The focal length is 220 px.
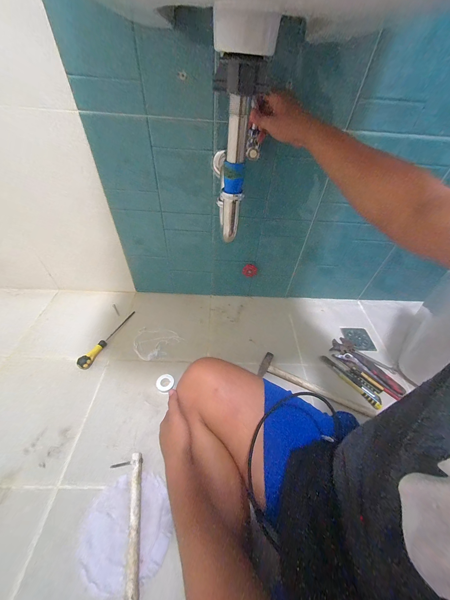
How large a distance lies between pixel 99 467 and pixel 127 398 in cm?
16.4

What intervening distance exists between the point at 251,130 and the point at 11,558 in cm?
96.9

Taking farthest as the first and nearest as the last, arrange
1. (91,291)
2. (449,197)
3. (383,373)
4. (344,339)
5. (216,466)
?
(91,291)
(344,339)
(383,373)
(216,466)
(449,197)

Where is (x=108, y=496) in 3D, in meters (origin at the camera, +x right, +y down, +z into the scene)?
(-0.252, 0.423, 0.481)

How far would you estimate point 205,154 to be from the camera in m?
0.56

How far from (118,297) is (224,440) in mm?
683

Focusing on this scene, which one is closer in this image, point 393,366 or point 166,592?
point 166,592

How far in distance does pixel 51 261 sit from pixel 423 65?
1.18m

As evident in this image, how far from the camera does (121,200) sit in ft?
2.13

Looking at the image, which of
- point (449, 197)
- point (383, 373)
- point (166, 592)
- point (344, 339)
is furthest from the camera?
point (344, 339)

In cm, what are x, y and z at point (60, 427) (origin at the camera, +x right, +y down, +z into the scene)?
(-43.8, 33.9, 59.3)

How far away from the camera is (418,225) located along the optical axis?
35.3 centimetres

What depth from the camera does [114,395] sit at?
636 millimetres

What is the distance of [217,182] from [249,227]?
0.17 metres

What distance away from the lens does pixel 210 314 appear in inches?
33.69

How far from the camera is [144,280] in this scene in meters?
0.88

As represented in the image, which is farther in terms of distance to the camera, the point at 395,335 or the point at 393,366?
the point at 395,335

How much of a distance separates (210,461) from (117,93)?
77.1cm

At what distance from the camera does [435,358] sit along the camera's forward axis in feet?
2.42

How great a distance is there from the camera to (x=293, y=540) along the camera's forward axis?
0.29 meters

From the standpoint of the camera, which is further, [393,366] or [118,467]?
[393,366]

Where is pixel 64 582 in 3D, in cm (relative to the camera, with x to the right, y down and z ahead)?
(-28.3, 49.9, 39.4)

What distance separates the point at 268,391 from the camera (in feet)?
1.60
